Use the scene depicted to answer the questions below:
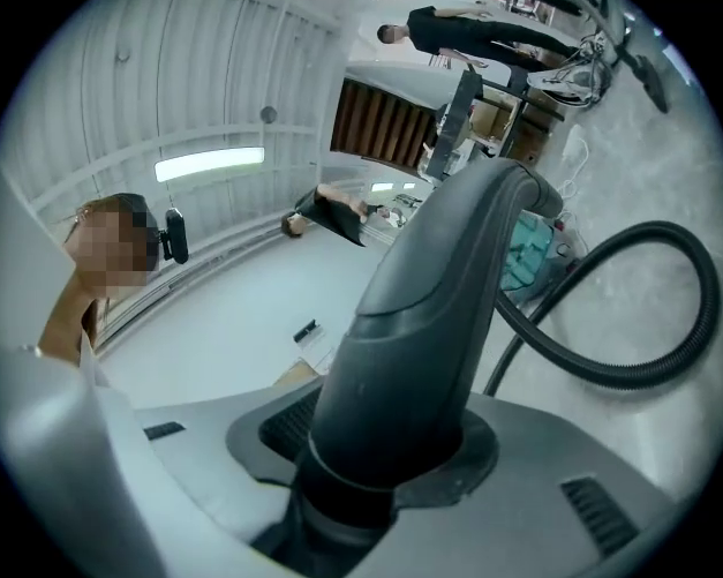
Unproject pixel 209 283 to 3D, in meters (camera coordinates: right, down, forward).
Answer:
(-1.919, -0.079, 1.791)

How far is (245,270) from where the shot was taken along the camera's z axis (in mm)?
2079

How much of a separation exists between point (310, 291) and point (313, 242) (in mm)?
1104

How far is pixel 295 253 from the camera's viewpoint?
8.332 feet

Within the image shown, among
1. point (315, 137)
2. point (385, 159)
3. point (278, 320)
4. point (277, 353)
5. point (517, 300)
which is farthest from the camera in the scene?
point (385, 159)

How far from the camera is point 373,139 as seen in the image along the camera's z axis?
2.633 metres

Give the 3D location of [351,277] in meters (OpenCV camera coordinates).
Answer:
(-0.145, -0.161, 2.433)

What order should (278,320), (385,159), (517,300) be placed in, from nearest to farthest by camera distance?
(517,300)
(278,320)
(385,159)

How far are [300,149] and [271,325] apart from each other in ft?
8.613

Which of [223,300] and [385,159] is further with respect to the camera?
[385,159]

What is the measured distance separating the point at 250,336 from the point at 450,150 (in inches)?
97.52

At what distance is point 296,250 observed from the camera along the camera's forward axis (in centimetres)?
259.3

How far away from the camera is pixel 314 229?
3149mm

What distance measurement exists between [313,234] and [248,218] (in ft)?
3.652

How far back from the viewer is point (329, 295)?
83.17 inches

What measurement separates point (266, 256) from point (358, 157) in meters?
2.630

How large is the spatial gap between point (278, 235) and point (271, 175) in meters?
0.906

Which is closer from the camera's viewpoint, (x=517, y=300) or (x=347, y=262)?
(x=517, y=300)

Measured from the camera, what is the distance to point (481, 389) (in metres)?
0.519

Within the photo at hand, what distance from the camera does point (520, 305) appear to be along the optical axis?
1.664 feet

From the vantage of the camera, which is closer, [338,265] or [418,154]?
[338,265]

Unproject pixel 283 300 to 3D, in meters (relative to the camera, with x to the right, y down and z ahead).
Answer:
(-0.907, 0.132, 1.915)

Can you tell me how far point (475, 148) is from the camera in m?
1.689
